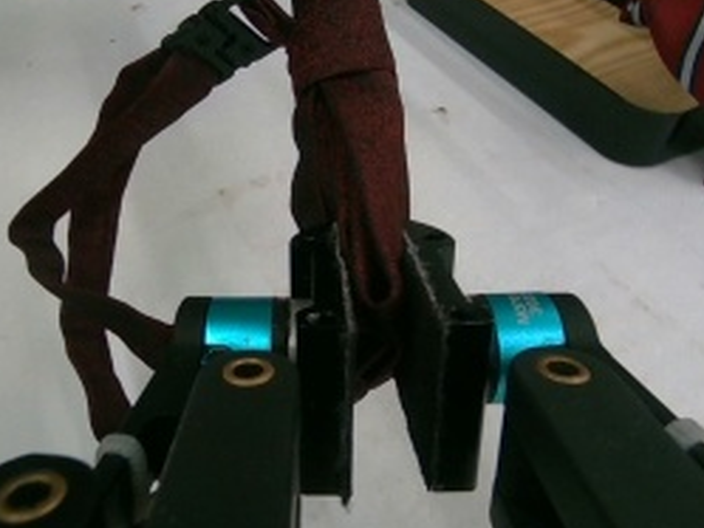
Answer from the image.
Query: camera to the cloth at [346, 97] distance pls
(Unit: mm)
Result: The cloth at [346, 97] sits about 98 mm away.
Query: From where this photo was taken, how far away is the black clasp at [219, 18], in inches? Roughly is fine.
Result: 4 in.
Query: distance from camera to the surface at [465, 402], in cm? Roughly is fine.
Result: Approximately 8 cm.
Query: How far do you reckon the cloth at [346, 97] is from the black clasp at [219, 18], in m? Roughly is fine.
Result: About 0.03 m.
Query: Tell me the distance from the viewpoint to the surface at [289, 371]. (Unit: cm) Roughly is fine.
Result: The surface at [289, 371] sits about 7 cm away.
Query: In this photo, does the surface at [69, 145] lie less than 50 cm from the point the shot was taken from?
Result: Yes
